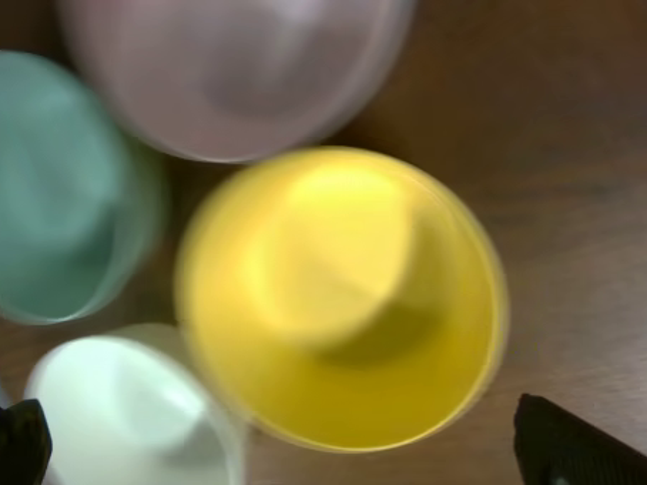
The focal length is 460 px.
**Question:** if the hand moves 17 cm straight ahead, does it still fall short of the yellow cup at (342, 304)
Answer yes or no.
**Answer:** no

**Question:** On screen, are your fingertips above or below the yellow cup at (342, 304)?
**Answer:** below

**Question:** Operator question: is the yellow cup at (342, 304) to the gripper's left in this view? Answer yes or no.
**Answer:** no

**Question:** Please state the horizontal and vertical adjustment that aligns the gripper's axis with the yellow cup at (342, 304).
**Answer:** right 3.3 cm, down 4.0 cm

